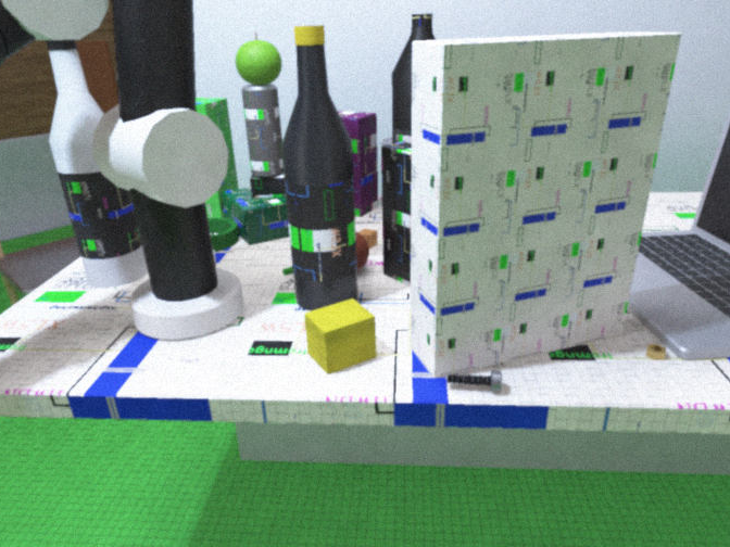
What's the distance from my viewpoint to the bottle at (85, 183)?
(1) 1.15 metres
(2) 2.06 metres
(3) 0.64 metres
(4) 0.36 metres
3
Tell me the distance from the camera to the surface at (485, 344).
(1) 2.08 metres
(2) 0.51 metres
(3) 1.03 metres
2
ok so the can at (263, 129) and the bolt at (478, 380), which one is further away from the camera in this shot
(1) the can
(2) the bolt
1
Depth of the surface at (378, 34) from the viewer?
(1) 0.31 metres
(2) 0.58 metres
(3) 1.10 metres
3
Length of the straight line joining the surface at (129, 258) and the bolt at (478, 380)?
(1) 0.70 metres
(2) 0.48 metres
2
What's the range from the camera to the surface at (178, 252)?
(1) 0.83 metres
(2) 1.22 metres
(3) 0.38 metres
(4) 0.56 metres
4
